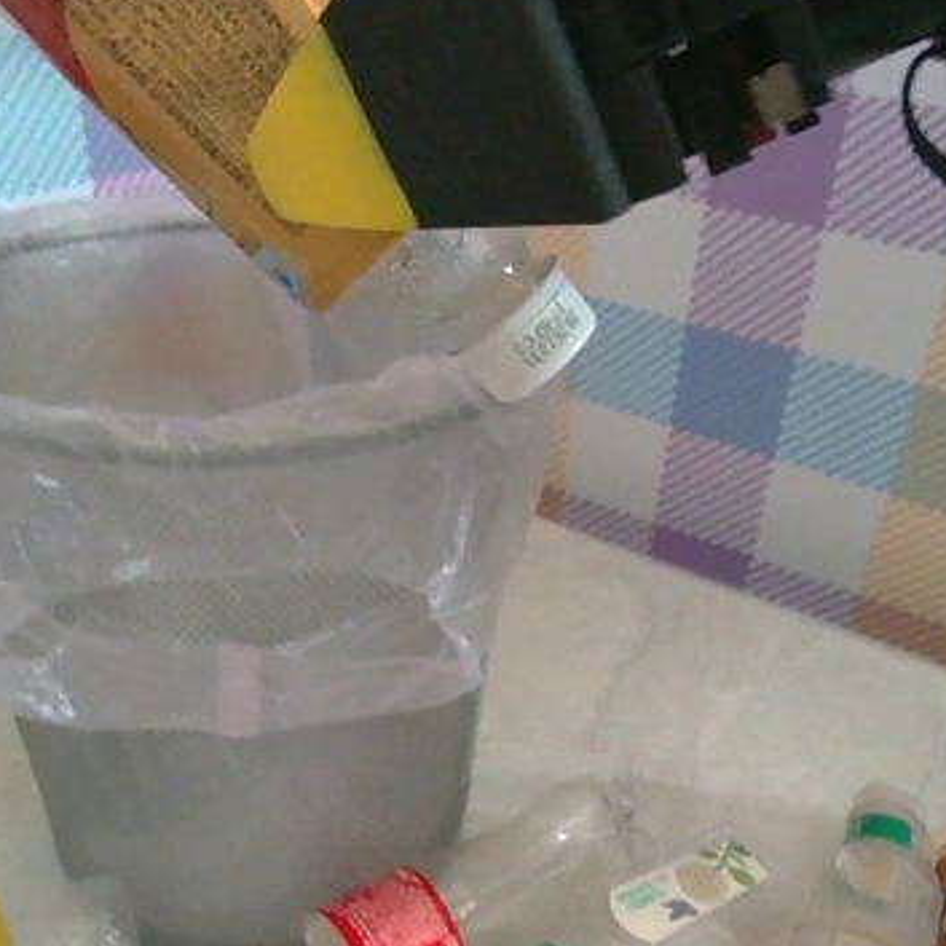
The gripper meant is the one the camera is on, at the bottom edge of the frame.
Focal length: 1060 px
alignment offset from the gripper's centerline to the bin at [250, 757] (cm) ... 10.6 to the left, 17.6 down
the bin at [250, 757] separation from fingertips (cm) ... 33.0
